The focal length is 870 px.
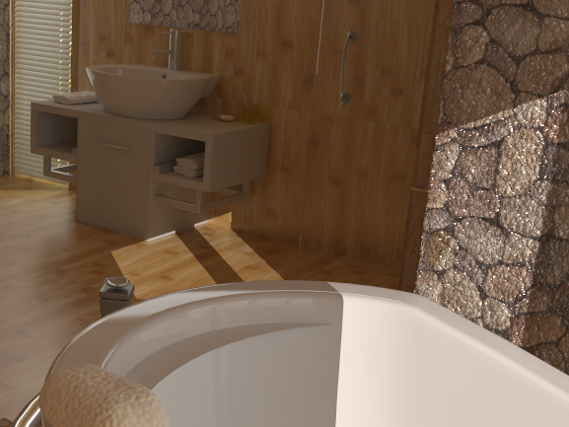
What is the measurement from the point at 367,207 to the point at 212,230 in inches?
47.3

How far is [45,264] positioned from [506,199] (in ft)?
6.72

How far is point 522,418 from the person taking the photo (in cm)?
151

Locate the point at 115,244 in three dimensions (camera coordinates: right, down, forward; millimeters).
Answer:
(-798, 144, 4088)

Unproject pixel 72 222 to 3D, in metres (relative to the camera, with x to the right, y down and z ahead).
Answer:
(-1.08, 0.04, 4.38)

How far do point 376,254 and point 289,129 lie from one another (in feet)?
3.17

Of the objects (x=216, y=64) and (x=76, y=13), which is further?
(x=76, y=13)

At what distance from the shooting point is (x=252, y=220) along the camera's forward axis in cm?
445

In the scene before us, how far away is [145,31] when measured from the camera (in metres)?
4.58

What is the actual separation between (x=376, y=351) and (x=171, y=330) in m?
0.40

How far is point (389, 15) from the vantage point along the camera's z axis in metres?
3.30

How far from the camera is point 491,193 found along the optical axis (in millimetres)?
2539

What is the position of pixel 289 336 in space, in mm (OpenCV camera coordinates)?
(8, 225, 1598)

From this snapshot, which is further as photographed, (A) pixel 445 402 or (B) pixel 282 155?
(B) pixel 282 155

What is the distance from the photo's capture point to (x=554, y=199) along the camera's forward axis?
96.7 inches

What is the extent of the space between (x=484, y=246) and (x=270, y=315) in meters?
1.17

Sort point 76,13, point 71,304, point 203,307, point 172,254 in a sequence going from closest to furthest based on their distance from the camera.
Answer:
1. point 203,307
2. point 71,304
3. point 172,254
4. point 76,13

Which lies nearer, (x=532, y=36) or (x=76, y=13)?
(x=532, y=36)

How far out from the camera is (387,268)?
3596 millimetres

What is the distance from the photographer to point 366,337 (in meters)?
1.61

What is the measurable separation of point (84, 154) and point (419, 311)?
3010mm

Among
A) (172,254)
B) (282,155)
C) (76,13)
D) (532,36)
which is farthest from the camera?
(76,13)

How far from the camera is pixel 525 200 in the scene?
2495 mm
